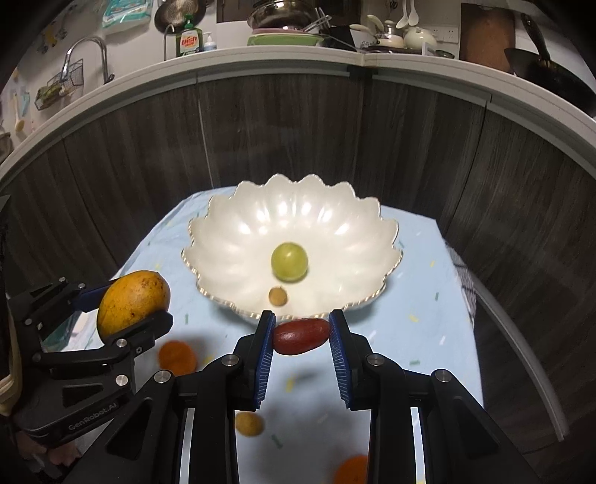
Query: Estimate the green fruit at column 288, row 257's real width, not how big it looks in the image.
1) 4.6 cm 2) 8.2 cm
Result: 1
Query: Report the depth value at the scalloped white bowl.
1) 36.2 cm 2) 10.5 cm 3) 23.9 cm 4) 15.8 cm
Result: 1
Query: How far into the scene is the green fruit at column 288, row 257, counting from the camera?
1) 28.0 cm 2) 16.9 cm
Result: 1
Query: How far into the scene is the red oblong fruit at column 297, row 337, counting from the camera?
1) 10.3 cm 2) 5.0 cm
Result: 1
